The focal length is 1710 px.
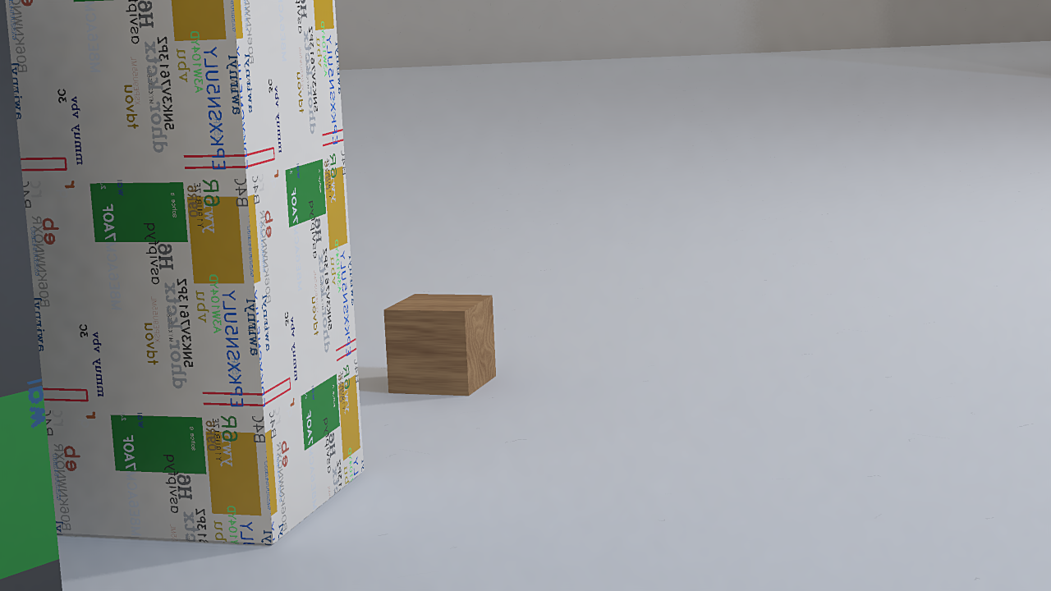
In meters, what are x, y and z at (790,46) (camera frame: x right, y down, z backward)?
(0.449, -0.423, -2.907)

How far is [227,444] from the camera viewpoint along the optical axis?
17.50 inches

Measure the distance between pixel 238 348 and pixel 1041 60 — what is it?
2107 millimetres

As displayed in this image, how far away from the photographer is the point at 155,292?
1.449ft

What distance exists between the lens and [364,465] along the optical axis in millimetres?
519

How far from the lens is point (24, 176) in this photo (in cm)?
44.5

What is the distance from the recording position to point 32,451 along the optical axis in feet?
1.297

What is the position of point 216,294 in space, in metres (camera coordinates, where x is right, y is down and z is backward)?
(-0.079, 0.000, -0.437)

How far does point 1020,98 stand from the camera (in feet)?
5.716

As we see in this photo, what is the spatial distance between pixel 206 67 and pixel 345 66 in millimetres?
2552

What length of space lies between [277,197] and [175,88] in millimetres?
39

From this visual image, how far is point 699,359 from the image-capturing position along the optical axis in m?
0.639

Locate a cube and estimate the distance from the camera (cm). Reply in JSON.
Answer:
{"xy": [440, 344], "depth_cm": 59.9}

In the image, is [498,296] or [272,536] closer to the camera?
[272,536]

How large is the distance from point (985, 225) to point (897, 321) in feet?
0.862

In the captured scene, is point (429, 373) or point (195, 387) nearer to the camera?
point (195, 387)

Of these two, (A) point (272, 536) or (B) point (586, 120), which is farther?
(B) point (586, 120)

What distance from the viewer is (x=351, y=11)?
9.606 feet
